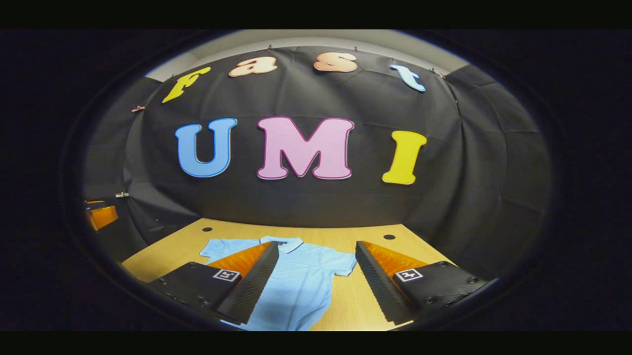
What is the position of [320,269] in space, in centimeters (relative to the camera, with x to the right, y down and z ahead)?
(1.4, 30.0, 42.1)

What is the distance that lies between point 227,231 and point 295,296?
0.530 metres

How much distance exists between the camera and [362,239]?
2.045ft

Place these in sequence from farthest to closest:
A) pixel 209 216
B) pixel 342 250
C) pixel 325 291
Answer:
pixel 209 216
pixel 342 250
pixel 325 291

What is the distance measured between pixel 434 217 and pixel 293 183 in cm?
86.8

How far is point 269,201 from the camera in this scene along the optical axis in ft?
2.126

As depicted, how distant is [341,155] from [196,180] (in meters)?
0.734

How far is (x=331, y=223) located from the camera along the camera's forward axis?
711mm

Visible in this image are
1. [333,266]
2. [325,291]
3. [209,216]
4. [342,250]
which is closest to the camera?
[325,291]

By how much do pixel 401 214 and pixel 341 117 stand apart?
2.044 ft

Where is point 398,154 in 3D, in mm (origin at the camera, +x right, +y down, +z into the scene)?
(363, -174, 567)

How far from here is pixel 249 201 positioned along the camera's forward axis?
647mm

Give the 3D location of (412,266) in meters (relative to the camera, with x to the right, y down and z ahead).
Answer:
(0.070, 0.064, 0.074)

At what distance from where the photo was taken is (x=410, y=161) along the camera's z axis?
1.897ft

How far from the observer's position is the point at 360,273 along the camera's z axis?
387 millimetres

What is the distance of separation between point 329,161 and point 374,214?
37.8 centimetres

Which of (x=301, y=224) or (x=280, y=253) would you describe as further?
(x=301, y=224)

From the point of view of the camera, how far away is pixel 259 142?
532 millimetres

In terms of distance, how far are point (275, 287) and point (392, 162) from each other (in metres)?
0.692

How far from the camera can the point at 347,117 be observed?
506mm

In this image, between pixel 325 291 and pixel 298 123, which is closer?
pixel 325 291

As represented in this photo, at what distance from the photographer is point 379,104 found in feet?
1.564

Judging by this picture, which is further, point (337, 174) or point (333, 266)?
point (337, 174)
